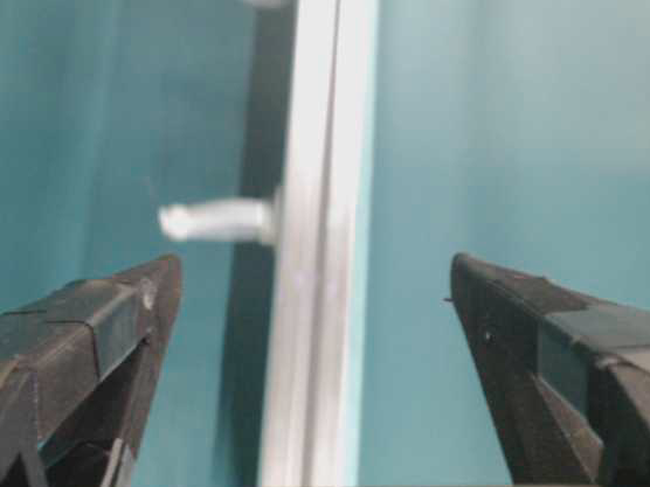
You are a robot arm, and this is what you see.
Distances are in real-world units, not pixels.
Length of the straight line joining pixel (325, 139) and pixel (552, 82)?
11.8 cm.

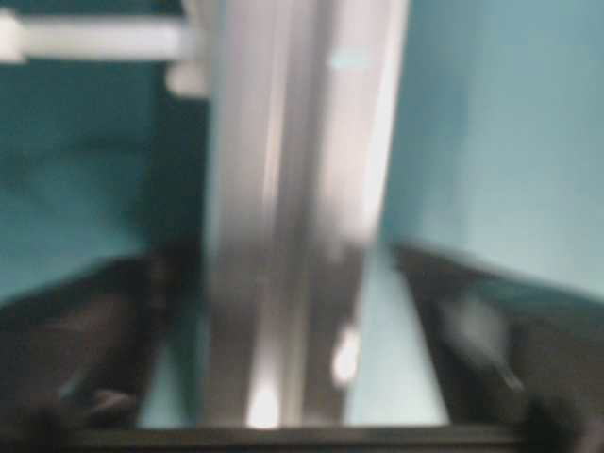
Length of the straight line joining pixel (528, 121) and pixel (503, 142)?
0.8 cm.

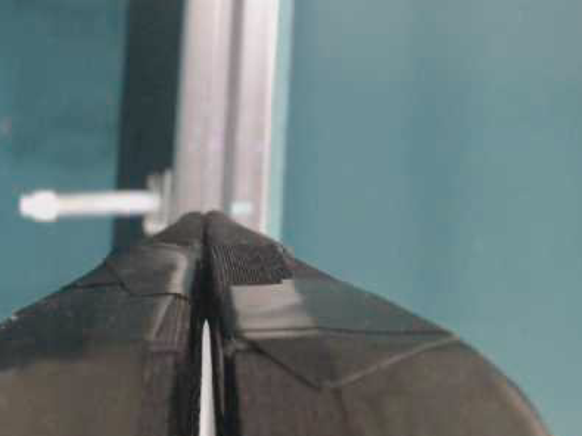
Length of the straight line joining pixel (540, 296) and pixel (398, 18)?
11.4 cm.

